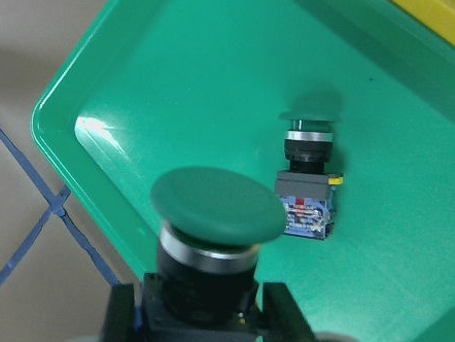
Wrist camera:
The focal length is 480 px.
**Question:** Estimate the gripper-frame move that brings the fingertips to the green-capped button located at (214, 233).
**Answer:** 0.2 cm to the right, 3.6 cm up and 2.7 cm back from the fingertips.

